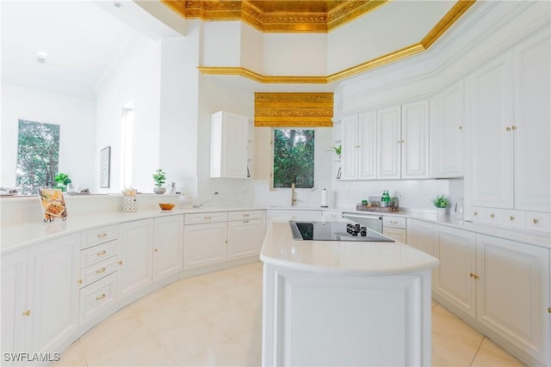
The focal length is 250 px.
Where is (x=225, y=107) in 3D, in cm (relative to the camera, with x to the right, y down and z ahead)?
(-84, -128, 426)

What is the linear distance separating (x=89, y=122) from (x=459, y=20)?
25.9 ft

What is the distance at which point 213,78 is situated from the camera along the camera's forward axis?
4.06 metres

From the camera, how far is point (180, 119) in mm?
3947

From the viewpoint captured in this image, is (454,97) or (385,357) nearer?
(385,357)

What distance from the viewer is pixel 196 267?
3340 mm

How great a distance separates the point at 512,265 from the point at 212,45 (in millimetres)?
4447

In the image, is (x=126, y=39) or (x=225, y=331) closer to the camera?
(x=225, y=331)

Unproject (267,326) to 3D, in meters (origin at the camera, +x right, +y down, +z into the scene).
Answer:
(-0.04, 0.65, 1.14)

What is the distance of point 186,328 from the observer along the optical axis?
209 centimetres

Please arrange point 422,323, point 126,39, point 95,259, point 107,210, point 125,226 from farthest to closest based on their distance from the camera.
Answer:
point 126,39 → point 107,210 → point 125,226 → point 95,259 → point 422,323

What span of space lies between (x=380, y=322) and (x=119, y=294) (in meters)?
2.29

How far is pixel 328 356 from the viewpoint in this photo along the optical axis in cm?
112

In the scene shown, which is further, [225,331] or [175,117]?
[175,117]

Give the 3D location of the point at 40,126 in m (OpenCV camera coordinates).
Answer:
(-5.51, -1.33, 5.92)

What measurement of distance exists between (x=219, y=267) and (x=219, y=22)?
3.80m

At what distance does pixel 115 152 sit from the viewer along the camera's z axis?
5.41 meters

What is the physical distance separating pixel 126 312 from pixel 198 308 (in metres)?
0.65

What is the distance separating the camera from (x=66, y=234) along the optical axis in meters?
1.70

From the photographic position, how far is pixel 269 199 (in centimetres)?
455

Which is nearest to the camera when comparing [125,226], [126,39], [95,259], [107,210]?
[95,259]

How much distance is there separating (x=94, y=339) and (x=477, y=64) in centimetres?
404

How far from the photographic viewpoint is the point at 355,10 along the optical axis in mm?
3943
